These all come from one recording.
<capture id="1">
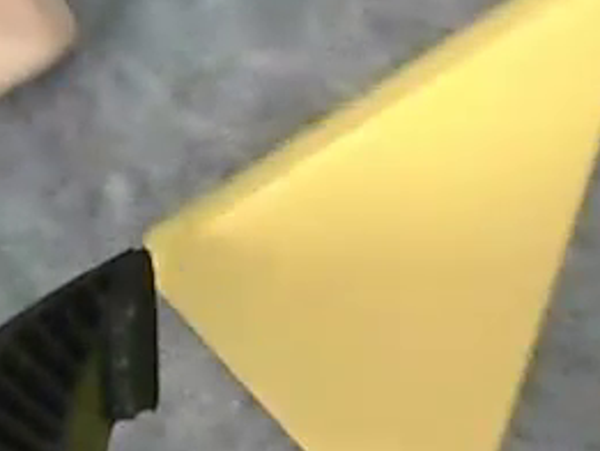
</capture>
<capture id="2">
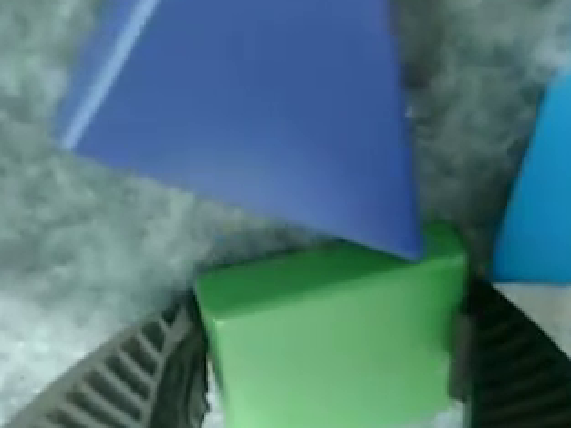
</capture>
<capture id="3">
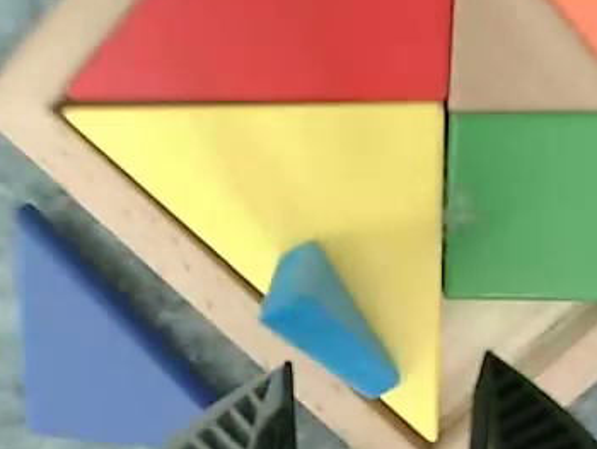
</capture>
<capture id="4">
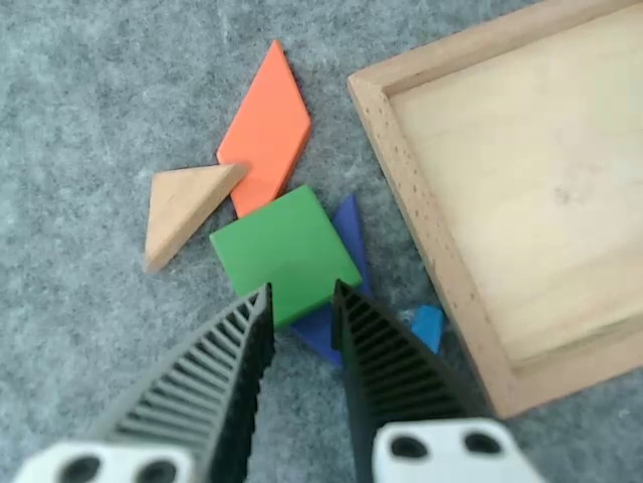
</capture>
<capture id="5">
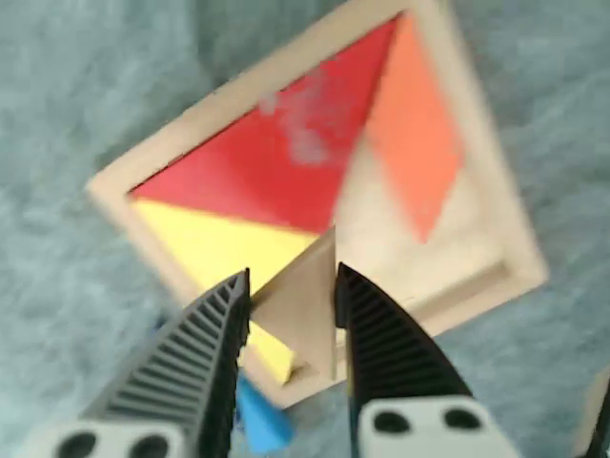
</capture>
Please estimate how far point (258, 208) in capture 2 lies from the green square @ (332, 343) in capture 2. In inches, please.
About 1.1 inches
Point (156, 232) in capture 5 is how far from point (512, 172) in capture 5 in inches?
About 5.0 inches
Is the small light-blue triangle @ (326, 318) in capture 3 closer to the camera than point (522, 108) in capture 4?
Yes
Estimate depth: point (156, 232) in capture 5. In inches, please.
About 6.0 inches
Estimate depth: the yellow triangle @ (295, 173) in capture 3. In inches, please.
About 5.7 inches
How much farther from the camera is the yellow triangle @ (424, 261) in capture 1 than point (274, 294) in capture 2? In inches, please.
0.9 inches
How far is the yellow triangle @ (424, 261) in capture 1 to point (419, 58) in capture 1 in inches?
About 1.0 inches
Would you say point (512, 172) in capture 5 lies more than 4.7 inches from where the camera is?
Yes
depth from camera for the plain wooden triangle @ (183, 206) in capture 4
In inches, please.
About 6.0 inches
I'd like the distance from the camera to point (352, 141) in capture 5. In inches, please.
About 5.5 inches
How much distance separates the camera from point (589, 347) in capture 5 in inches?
About 7.5 inches
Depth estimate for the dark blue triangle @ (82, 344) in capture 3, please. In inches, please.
About 6.3 inches
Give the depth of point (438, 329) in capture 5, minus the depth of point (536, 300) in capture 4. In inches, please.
1.1 inches
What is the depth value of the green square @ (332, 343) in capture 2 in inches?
About 4.4 inches
